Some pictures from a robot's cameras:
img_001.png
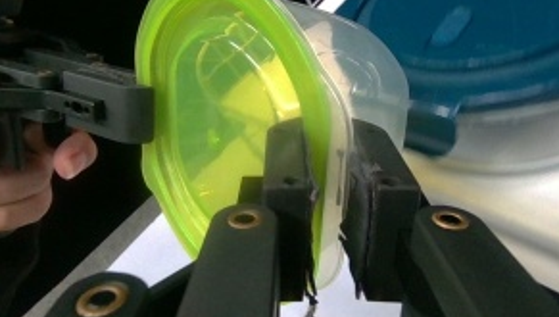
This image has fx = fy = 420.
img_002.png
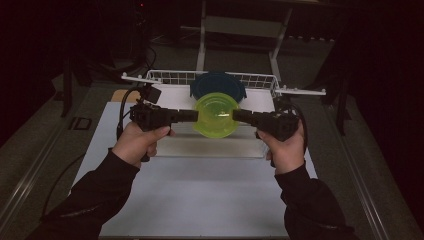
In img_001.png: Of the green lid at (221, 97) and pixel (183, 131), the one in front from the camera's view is the green lid at (221, 97).
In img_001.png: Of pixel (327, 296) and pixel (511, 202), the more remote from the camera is pixel (327, 296).
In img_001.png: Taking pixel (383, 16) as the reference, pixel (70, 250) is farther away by 119 centimeters.
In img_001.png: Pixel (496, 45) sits 16 centimeters from the camera.
